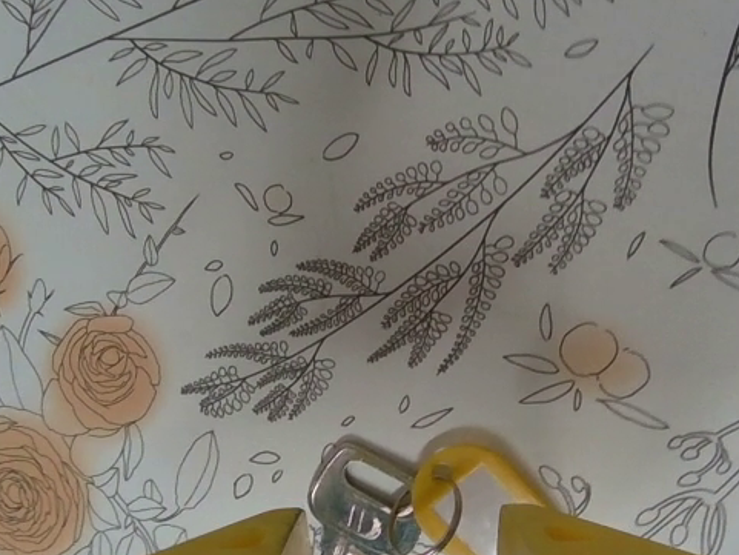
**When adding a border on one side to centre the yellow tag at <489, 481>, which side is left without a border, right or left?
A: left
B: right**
A

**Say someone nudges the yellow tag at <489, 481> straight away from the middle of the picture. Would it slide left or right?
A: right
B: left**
A

